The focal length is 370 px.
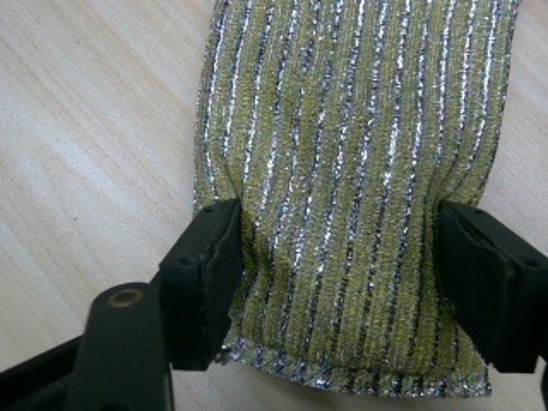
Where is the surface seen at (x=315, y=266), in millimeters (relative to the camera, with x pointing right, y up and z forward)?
(10, -15, 89)

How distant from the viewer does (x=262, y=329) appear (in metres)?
0.09

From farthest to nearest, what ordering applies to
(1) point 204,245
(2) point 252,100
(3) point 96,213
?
1. (3) point 96,213
2. (2) point 252,100
3. (1) point 204,245

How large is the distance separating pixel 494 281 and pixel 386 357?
3.3 centimetres

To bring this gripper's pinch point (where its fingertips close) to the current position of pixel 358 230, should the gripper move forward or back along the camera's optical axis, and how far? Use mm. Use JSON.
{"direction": "back", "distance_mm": 22}

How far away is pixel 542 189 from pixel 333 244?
73 millimetres

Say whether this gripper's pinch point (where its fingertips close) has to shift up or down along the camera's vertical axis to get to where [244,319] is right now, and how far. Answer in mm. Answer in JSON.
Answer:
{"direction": "down", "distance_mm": 22}

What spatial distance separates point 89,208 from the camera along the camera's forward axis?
121 millimetres

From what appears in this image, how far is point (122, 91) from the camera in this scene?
12.4 cm

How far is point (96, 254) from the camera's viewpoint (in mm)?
120

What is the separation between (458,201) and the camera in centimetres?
9.0

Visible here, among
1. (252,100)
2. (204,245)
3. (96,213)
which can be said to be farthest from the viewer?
(96,213)

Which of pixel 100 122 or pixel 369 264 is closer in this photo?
pixel 369 264

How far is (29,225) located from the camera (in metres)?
0.12

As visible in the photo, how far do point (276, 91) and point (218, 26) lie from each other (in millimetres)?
24

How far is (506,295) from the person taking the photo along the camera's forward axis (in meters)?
0.06

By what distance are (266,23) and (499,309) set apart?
0.282 feet

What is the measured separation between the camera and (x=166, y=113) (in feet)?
0.40

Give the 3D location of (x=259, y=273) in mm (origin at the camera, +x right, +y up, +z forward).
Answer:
(-3, -17, 93)

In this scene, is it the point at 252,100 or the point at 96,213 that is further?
the point at 96,213

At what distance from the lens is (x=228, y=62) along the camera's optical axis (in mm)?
98

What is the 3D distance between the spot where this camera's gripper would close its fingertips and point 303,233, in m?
0.02

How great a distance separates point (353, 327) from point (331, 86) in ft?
0.20

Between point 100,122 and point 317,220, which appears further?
point 100,122

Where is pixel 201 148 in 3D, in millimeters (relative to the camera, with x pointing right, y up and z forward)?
(-19, 16, 103)

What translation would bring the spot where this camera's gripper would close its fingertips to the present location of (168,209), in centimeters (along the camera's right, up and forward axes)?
(-5.1, 0.5, 0.8)
